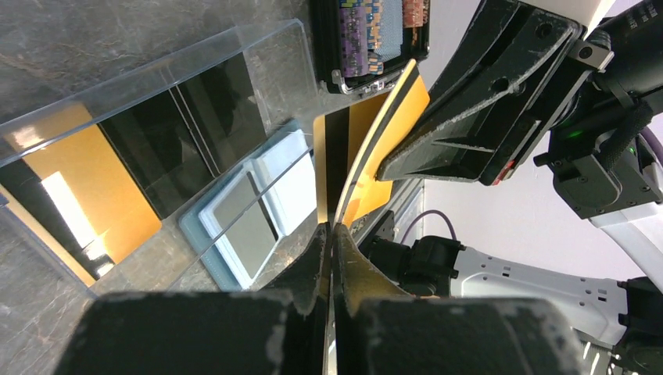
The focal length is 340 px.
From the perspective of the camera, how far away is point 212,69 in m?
0.240

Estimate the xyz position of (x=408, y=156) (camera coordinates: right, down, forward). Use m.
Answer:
(0.039, -0.018, 0.188)

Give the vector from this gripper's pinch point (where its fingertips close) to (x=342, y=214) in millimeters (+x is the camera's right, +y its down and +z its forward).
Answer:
(5, -7, 2)

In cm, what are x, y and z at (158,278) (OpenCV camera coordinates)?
(-13.0, 6.5, 24.5)

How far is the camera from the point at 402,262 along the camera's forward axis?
20.56 inches

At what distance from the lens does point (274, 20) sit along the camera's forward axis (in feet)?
0.996

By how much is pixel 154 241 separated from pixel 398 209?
513 millimetres

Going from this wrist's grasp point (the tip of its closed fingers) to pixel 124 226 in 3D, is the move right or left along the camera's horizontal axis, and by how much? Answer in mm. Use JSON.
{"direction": "left", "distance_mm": 125}

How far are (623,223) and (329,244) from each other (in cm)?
30.6

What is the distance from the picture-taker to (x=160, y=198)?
0.739ft

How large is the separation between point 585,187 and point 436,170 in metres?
0.151

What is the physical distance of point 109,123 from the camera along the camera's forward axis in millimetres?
191

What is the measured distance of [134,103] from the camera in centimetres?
20.1

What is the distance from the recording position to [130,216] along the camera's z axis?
20.2 centimetres

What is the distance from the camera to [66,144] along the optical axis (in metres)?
0.170

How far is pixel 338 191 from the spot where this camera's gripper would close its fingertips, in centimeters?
1.9

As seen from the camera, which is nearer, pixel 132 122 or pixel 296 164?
pixel 132 122

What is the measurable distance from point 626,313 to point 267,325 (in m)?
0.502

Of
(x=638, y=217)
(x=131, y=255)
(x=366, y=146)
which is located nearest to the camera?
(x=366, y=146)

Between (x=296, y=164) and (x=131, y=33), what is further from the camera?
(x=296, y=164)

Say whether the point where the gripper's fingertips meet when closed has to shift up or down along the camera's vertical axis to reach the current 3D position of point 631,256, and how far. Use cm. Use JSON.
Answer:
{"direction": "down", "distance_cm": 4.6}

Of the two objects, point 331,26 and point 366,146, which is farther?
point 331,26

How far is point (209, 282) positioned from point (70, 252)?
12.4 centimetres

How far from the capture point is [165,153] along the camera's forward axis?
223mm

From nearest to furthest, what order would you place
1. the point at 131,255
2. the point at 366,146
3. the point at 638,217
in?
the point at 366,146 → the point at 131,255 → the point at 638,217

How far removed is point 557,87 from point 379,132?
11.7 cm

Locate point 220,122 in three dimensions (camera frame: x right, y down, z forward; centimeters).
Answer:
(-8.8, -5.0, 25.4)
